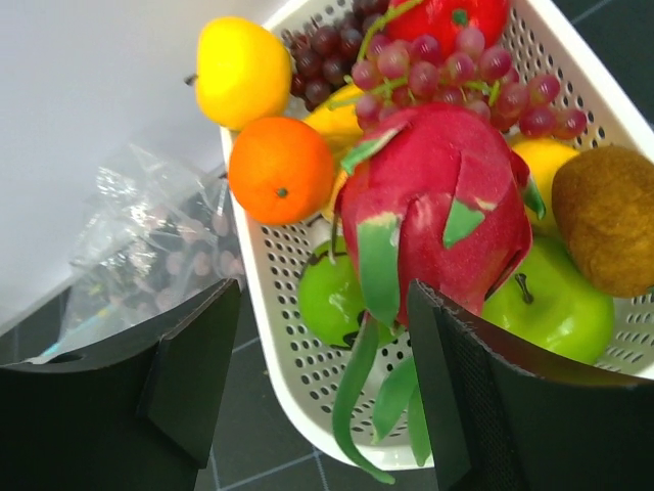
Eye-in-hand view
Scanning the photo from the right edge inward, does the food located at (x=603, y=191) show up later than the dragon fruit located at (x=430, y=205)?

no

Suppose the food located at (x=603, y=191) is pushed on its left side, camera view. Does it slide toward the dragon fruit located at (x=430, y=205)?

no

